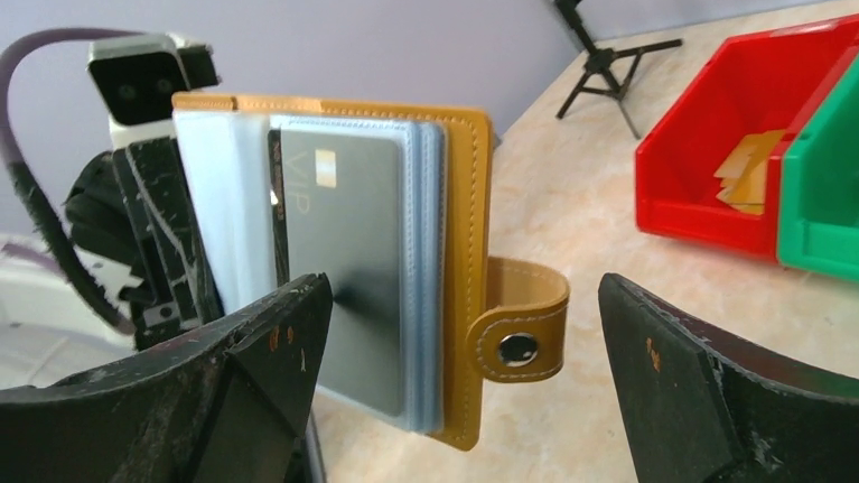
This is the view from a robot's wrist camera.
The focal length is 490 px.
fingertips to the card holder @ <505, 293> (inches) ... 0.7
the green bin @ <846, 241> forward separation from the jaw tips along the tool axis (inches) ... 3.1
hand lateral shift for the green bin (inches; use signs: + is right) ... 8.2
